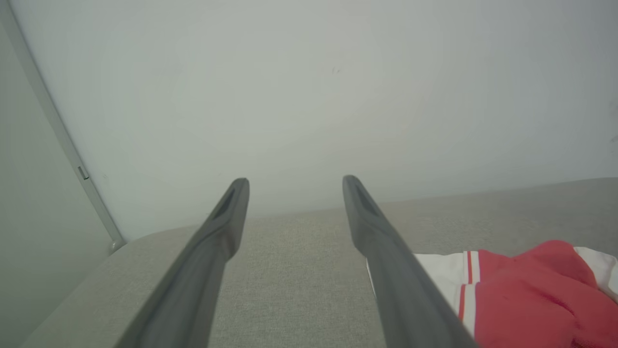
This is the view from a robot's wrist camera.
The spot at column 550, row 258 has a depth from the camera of 225 millimetres.
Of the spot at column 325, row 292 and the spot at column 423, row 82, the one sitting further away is the spot at column 423, row 82.
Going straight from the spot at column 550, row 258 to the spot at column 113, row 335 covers 485 millimetres.
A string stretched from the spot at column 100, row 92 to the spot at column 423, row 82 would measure 745 millimetres.
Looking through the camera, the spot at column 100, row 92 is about 532 millimetres away.
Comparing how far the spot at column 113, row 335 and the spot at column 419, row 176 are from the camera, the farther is the spot at column 419, row 176.
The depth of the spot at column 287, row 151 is 587 millimetres.
